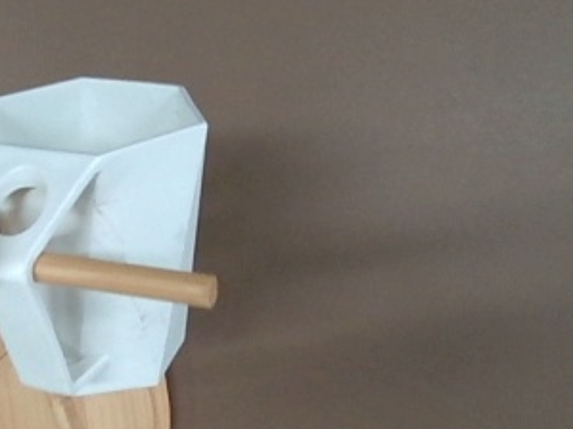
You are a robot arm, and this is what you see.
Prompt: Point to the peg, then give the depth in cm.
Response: (137, 280), 21 cm

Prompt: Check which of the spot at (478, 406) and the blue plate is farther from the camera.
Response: I can't find the blue plate in this picture.

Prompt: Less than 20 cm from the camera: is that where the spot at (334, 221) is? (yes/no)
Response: no

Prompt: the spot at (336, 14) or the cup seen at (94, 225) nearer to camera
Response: the cup seen at (94, 225)

